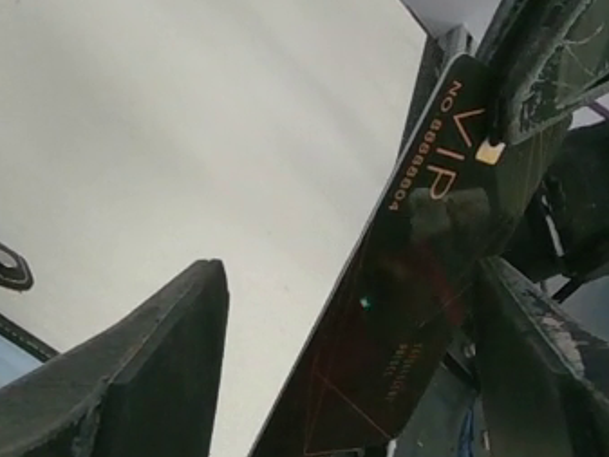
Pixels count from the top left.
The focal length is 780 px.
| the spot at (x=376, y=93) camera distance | 0.56 m |
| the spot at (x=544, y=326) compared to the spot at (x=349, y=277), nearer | the spot at (x=544, y=326) |
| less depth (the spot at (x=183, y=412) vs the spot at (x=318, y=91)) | the spot at (x=183, y=412) |
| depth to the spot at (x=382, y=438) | 0.16 m |
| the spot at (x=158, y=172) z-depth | 0.37 m |
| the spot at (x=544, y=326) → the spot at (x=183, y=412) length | 0.05 m |
